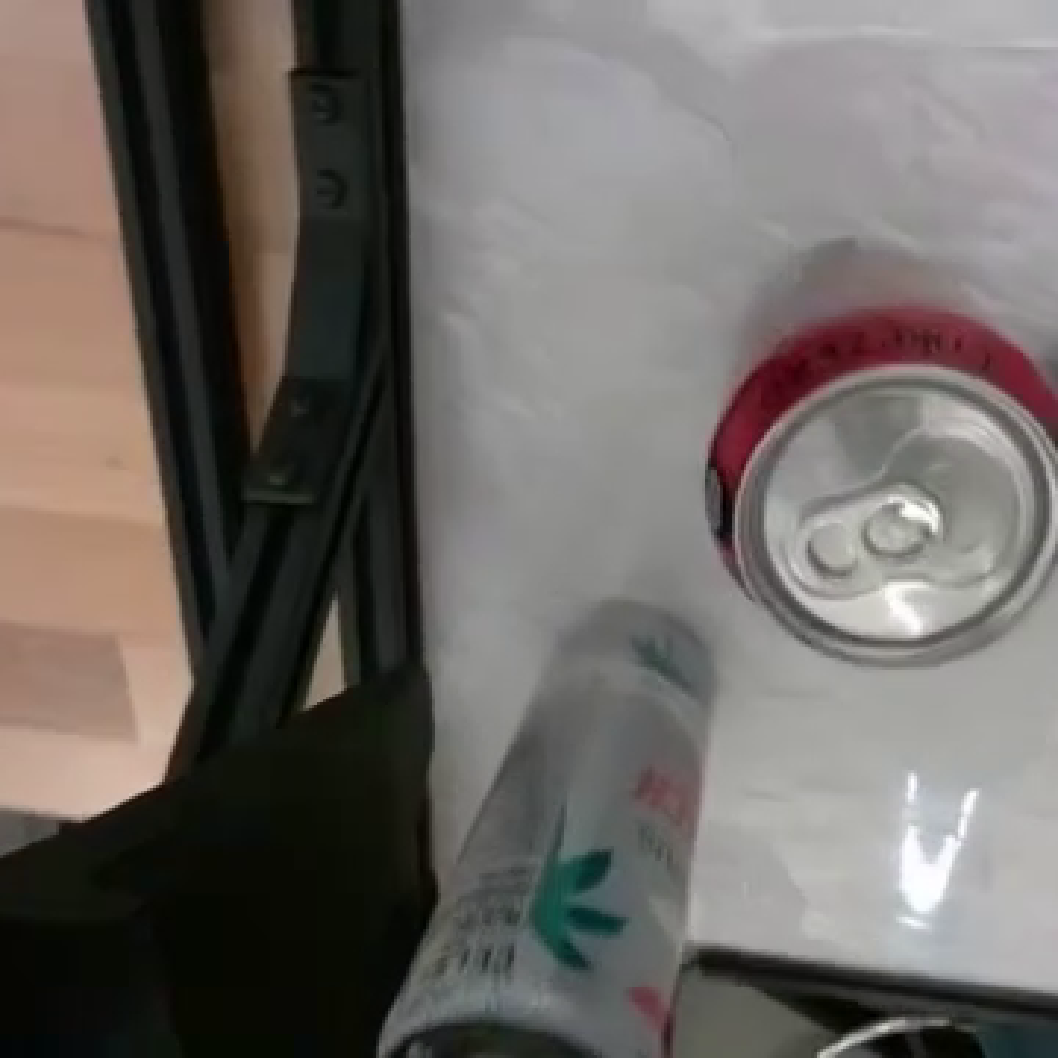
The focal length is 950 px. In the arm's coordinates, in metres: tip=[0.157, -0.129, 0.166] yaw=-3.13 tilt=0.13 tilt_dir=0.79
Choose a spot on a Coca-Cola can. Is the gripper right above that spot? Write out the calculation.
Coca-Cola can: at (891, 442)
Spot straight below the gripper: (746, 529)
Offset right in the image ≈ 0.021 m
Offset up in the image ≈ 0.015 m
Image right, in the arm's axes = (cos(yaw), sin(yaw)) = (cos(-3.13), sin(-3.13)) = (-1.000, -0.012)
Image up, in the arm's axes = (-sin(yaw), cos(yaw)) = (0.012, -1.000)
Move = offset right × image right + offset up × image up = 0.021 × (-1.000, -0.012) + 0.015 × (0.012, -1.000) = (-0.021, -0.015) m
Goal = tip + move = (0.157, -0.129) + (-0.021, -0.015) = (0.136, -0.144) m
Distance to move = √((-0.021)² + (-0.015)²) = 0.026 m
Lined up (within 0.02 m)? 0.026 ≥ 0.02, so no
